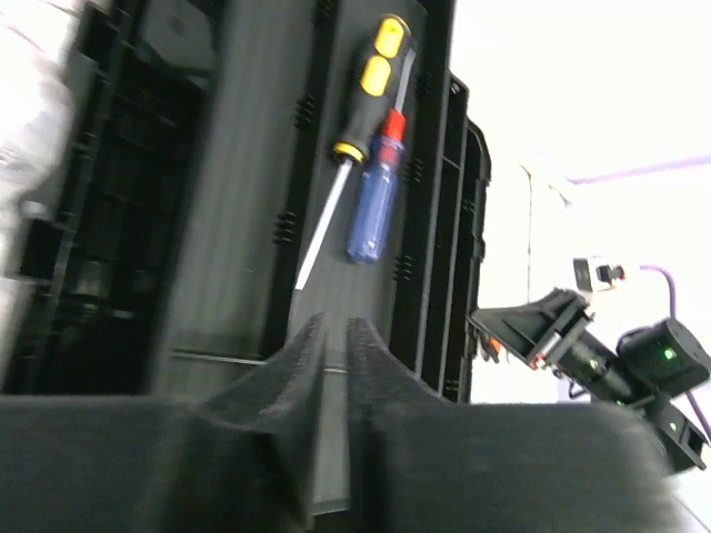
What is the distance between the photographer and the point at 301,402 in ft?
0.31

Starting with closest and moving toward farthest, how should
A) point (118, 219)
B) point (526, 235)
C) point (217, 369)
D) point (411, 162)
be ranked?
point (217, 369), point (411, 162), point (118, 219), point (526, 235)

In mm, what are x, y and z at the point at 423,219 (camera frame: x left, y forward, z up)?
(-43, 289, 35)

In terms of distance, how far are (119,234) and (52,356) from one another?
0.485ft

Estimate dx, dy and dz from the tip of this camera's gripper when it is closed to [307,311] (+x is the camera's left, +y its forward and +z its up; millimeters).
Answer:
(22, 89, -3)

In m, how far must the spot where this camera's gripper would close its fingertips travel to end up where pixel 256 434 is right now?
0.10

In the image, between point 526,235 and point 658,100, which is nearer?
point 658,100

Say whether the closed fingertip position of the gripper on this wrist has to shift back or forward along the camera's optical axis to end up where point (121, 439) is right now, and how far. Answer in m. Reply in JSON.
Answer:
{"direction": "back", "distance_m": 0.117}

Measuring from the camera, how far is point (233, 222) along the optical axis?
0.21 metres

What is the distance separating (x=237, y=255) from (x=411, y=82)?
186 millimetres

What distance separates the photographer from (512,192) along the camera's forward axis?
0.84m

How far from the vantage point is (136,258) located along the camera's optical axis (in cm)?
35.1

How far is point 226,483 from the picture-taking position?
50mm

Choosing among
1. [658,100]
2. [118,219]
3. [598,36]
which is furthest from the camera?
[658,100]

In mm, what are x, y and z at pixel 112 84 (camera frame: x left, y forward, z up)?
(135, 236, 102)

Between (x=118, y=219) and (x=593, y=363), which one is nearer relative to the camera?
(x=118, y=219)

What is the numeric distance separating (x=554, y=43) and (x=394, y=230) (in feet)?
1.58

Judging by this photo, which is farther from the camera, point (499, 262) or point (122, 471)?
point (499, 262)

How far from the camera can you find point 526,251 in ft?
2.84

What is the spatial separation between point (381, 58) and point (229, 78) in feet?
0.33

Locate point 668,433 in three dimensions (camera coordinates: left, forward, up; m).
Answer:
(-0.325, 0.451, -0.170)

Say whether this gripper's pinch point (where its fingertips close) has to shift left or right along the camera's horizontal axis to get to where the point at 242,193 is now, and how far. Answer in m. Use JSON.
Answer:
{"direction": "left", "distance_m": 0.051}

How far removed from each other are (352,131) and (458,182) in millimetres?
147

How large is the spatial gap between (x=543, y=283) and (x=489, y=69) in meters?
0.46

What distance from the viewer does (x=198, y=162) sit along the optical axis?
7.86 inches

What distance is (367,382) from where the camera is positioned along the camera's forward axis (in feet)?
0.29

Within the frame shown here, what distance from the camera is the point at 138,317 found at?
13.70 inches
